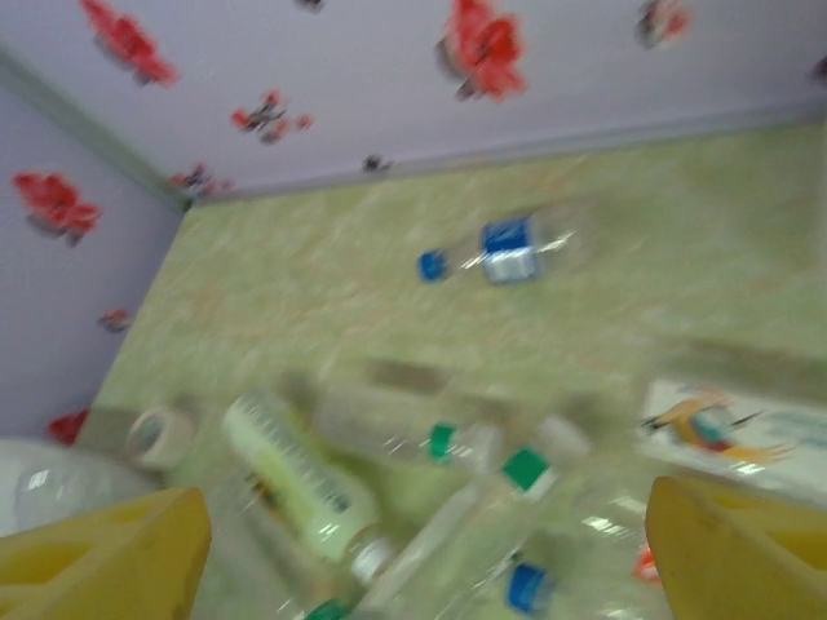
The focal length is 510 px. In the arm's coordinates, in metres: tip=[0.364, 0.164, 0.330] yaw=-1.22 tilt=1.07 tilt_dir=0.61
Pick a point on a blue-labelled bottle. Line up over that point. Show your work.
Blue-labelled bottle: at (535, 244)
Going straight down, the gripper lands at: (637, 596)
Error right in the picture: about -0.013 m
Error up in the picture: about 0.257 m
Picture right, in the arm's axes = (cos(yaw), sin(yaw)) = (cos(-1.22), sin(-1.22)) = (0.344, -0.939)
Picture up, in the arm's axes = (-sin(yaw), cos(yaw)) = (0.939, 0.344)
Move = error right * picture right + error up * picture up = -0.013 * (0.344, -0.939) + 0.257 * (0.939, 0.344) = (0.237, 0.101) m
Goal = tip + move = (0.364, 0.164) + (0.237, 0.101) = (0.601, 0.265) m
Length of the move = sqrt(0.237^2 + 0.101^2) = 0.258 m
Lined up before the move (within 0.02 m)? 0.258 >= 0.02, so no
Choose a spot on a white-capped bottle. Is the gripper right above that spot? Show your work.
White-capped bottle: at (385, 425)
Going straight down, the gripper lands at: (637, 596)
Error right in the picture: about -0.186 m
Error up in the picture: about 0.148 m
Picture right, in the arm's axes = (cos(yaw), sin(yaw)) = (cos(-1.22), sin(-1.22)) = (0.344, -0.939)
Picture up, in the arm's axes = (-sin(yaw), cos(yaw)) = (0.939, 0.344)
Move = error right * picture right + error up * picture up = -0.186 * (0.344, -0.939) + 0.148 * (0.939, 0.344) = (0.075, 0.226) m
Goal = tip + move = (0.364, 0.164) + (0.075, 0.226) = (0.439, 0.390) m
Length of the move = sqrt(0.075^2 + 0.226^2) = 0.238 m
Lined up (within 0.02 m)? 0.238 >= 0.02, so no
